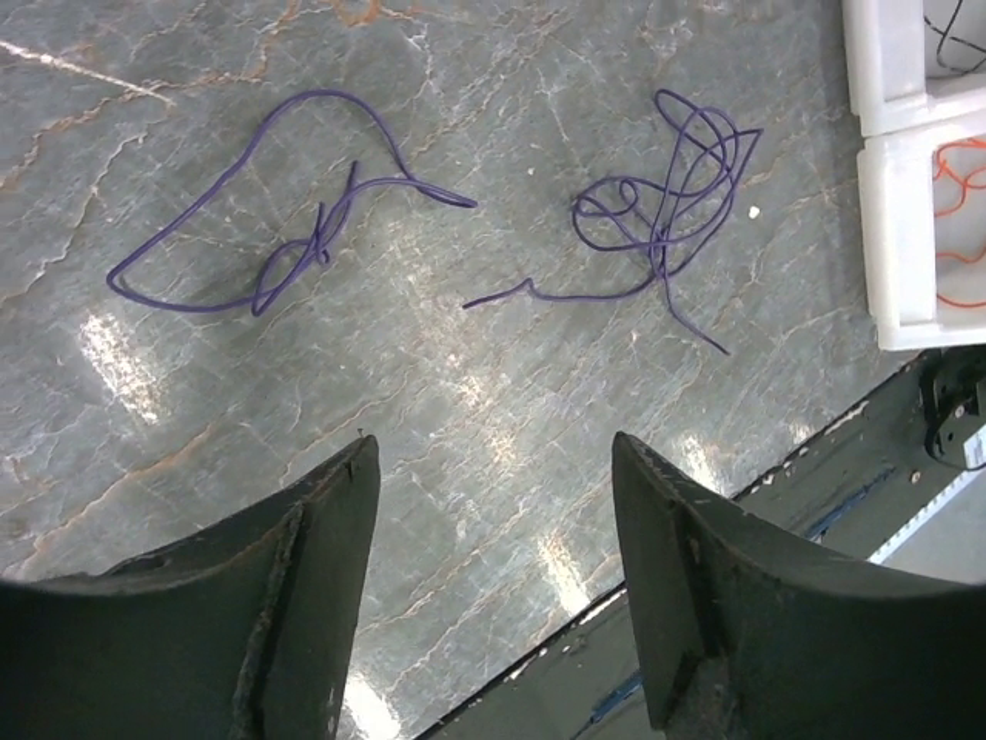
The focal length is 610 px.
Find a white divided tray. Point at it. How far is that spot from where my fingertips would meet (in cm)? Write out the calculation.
Where the fingertips would meet: pixel (492, 450), depth: about 14.9 cm
White divided tray: pixel (902, 196), depth: about 31.3 cm
Ahead = object depth - fingertip depth = 31.3 - 14.9 = 16.4 cm
Right of the fingertips: about 21.2 cm
Down from the fingertips: about -11.1 cm
Distance = sqrt(ahead^2 + right^2 + down^2) = sqrt(16.4^2 + 21.2^2 + (-11.1)^2) = 29.0 cm
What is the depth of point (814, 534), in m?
0.389
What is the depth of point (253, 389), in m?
0.232
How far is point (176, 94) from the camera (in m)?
0.204
